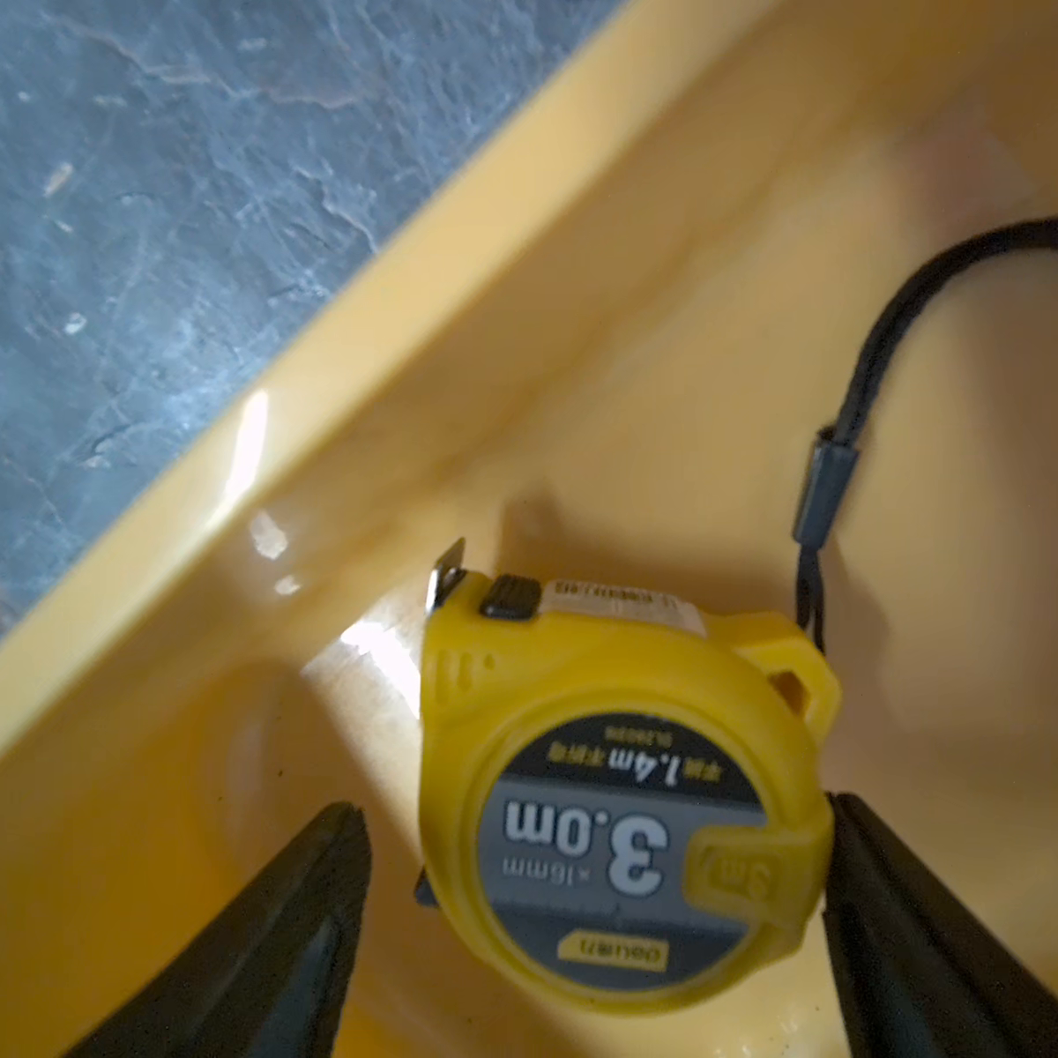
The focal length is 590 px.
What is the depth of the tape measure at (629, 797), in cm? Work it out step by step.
Actual size ≈ 5.7 cm
Endpoints: (424, 750), (831, 844)
Size in pixels = √((831 - 424)² + (844 - 750)²) = 418 px
Depth = focal length · actual size / size in pixels = 590 · 5.7 / 418 = 8.0 cm
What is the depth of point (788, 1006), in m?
0.13
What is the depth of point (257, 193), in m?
0.10
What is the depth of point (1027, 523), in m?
0.10
